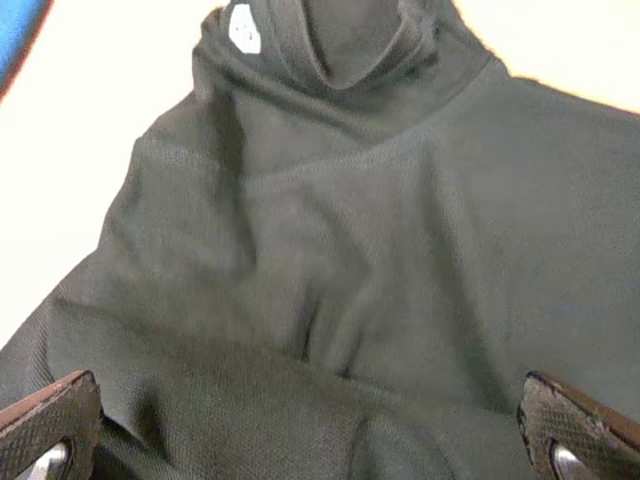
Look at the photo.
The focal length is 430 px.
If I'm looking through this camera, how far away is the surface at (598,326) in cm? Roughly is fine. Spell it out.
Twenty centimetres
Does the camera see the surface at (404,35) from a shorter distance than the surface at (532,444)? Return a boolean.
False
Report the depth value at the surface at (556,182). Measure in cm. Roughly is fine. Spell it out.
Twenty-two centimetres
